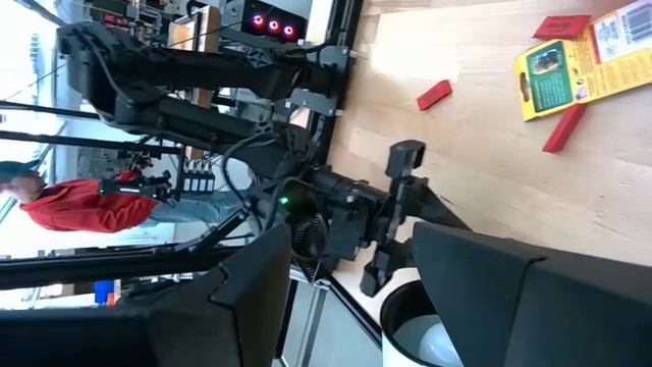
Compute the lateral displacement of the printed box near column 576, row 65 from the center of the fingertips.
22.1 centimeters to the right
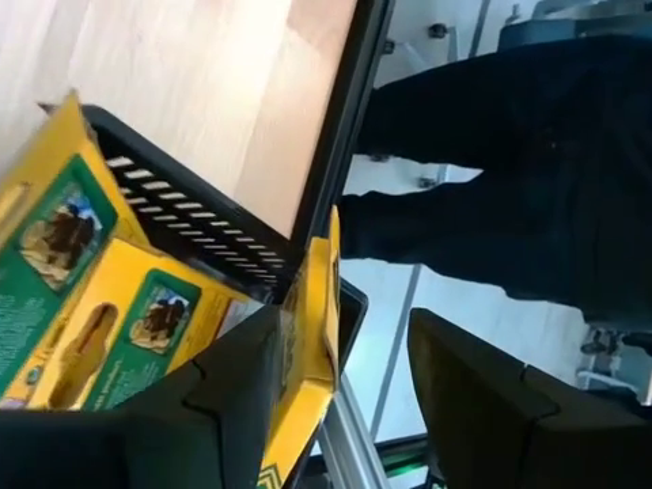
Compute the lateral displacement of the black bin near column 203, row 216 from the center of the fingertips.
4.6 centimeters to the left
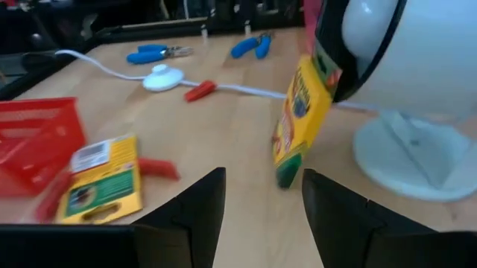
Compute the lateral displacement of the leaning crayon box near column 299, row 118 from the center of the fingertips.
3.6 centimeters to the right
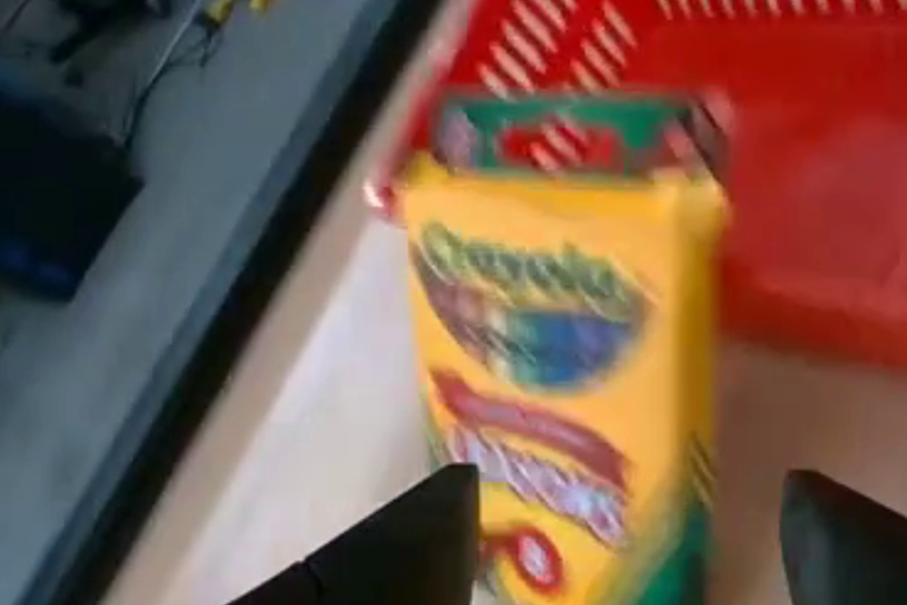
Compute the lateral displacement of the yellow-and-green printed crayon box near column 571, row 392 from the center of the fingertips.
0.7 centimeters to the left
